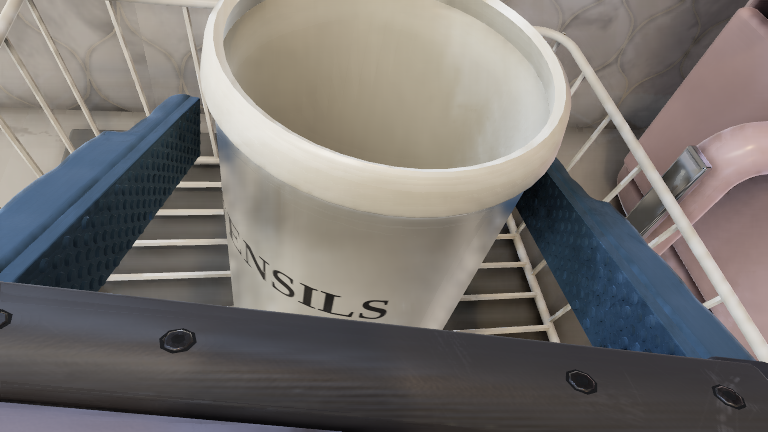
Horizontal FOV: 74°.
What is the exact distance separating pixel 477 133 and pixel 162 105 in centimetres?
11.8

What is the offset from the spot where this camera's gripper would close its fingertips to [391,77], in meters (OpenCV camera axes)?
(0.011, -0.032, 0.010)

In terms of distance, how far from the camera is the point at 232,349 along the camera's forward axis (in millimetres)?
71

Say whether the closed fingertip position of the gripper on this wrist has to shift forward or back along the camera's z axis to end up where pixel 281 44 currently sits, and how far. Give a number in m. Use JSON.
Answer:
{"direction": "back", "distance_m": 0.021}

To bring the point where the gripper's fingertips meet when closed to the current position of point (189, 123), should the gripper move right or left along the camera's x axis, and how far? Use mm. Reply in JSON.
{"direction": "left", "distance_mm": 62}

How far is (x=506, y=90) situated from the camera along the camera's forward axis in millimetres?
185

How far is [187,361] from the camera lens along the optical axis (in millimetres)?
67

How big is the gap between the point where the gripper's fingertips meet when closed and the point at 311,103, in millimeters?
35

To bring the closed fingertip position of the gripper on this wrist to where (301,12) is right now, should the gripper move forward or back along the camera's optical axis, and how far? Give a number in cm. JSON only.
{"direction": "back", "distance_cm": 2.4}

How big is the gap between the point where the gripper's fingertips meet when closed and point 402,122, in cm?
3.5

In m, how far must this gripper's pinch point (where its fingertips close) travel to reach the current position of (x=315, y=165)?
0.089

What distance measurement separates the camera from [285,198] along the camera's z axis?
0.135 meters

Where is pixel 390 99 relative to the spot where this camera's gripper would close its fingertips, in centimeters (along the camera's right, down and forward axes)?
(1.0, -2.5, 1.9)

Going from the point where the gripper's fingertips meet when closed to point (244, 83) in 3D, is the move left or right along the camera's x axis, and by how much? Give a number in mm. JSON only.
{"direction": "left", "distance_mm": 40}

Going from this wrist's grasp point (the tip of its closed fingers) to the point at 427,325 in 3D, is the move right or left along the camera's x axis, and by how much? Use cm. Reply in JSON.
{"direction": "right", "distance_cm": 2.4}

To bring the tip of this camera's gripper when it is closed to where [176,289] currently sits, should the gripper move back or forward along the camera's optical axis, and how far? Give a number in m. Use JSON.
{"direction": "forward", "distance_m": 0.104}

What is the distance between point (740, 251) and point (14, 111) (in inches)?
20.13

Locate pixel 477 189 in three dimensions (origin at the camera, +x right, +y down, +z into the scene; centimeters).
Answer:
(2.3, -0.6, 12.5)

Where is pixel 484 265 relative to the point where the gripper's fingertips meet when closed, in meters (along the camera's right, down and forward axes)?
(0.076, 0.060, 0.141)
